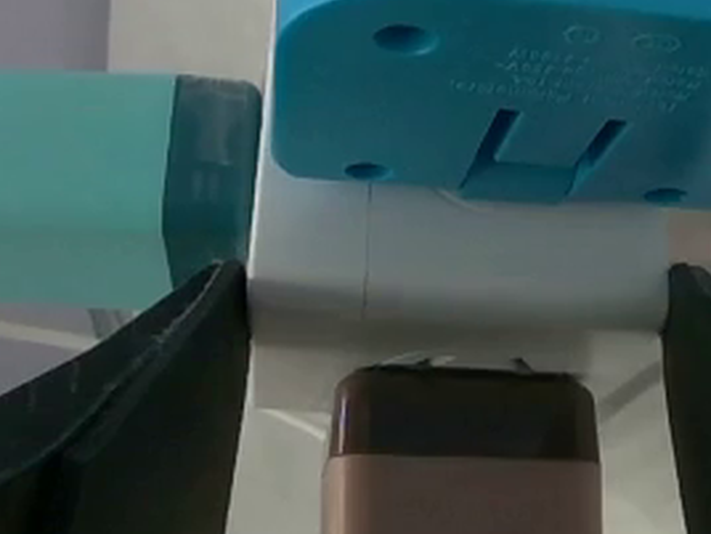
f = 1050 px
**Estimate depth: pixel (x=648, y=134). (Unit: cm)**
11.6

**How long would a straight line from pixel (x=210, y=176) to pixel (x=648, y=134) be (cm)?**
6.6

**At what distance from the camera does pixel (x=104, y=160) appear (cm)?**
15.3

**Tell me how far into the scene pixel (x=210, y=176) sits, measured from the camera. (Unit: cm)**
15.3

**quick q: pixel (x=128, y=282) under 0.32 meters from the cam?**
yes

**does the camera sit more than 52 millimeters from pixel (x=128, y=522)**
yes

